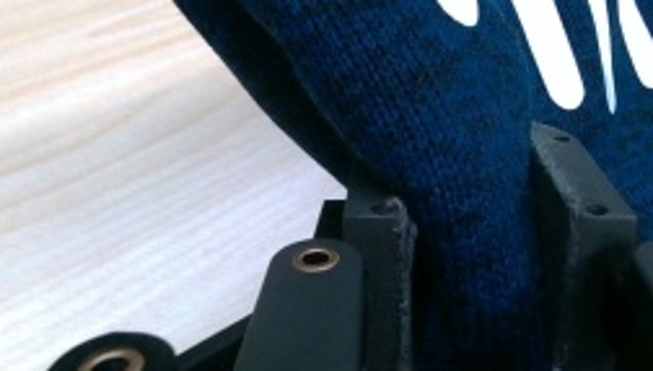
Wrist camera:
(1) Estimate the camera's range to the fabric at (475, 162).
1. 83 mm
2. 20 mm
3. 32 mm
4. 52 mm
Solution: 1.
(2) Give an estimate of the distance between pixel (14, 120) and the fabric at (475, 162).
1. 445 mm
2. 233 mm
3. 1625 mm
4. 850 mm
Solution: 2.
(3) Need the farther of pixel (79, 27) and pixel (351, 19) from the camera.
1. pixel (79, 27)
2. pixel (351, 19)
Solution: 1.
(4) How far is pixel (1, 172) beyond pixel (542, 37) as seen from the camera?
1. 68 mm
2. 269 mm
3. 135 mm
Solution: 3.
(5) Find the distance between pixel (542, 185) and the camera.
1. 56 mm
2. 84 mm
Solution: 2.
